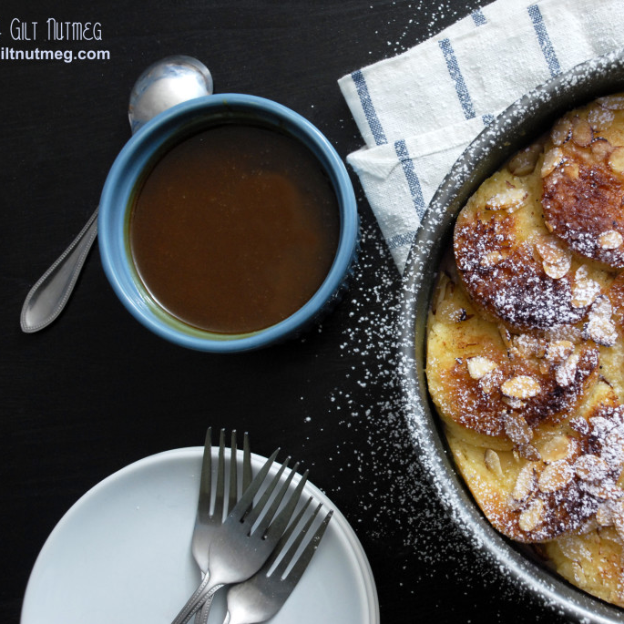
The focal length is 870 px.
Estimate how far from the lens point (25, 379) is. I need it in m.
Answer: 0.381m from the camera.
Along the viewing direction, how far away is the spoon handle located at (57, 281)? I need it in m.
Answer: The camera is 0.379m from the spoon handle located at (57, 281).
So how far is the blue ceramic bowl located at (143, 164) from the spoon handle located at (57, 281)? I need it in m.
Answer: roughly 0.079m
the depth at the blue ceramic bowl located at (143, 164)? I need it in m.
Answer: Roughly 0.337m.
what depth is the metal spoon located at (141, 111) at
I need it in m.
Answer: Roughly 0.366m from the viewpoint.
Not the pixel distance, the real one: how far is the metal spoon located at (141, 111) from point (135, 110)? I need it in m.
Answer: Best guess: 0.004m.
